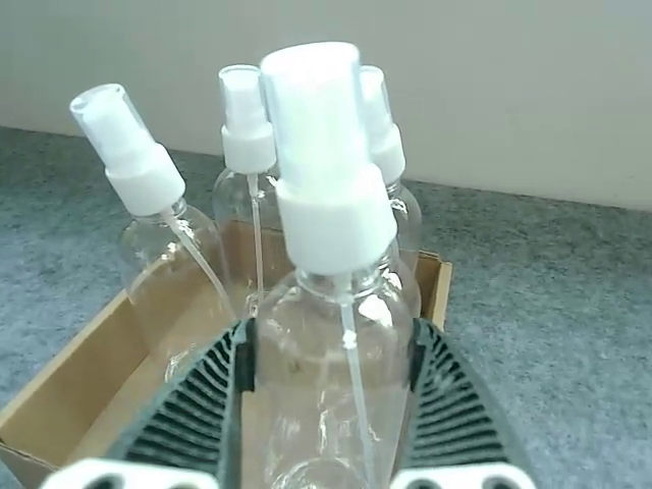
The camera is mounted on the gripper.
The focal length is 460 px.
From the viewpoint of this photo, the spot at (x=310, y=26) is thirty-six centimetres away.
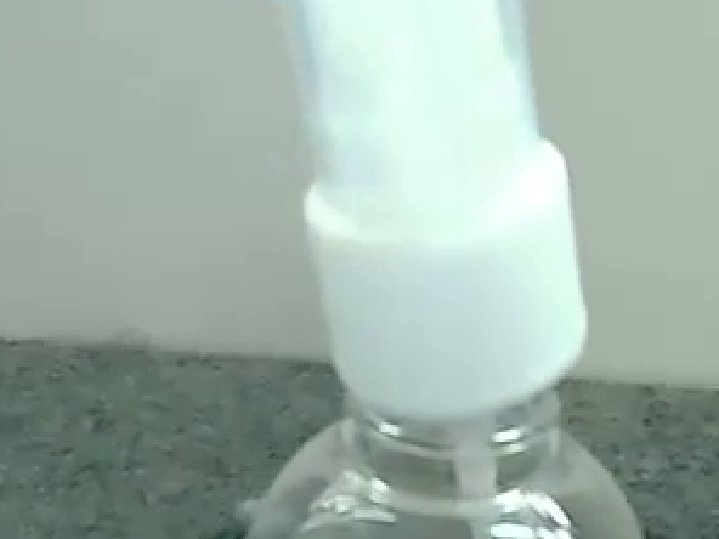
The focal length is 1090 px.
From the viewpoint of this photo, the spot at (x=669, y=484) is twenty-six centimetres away.
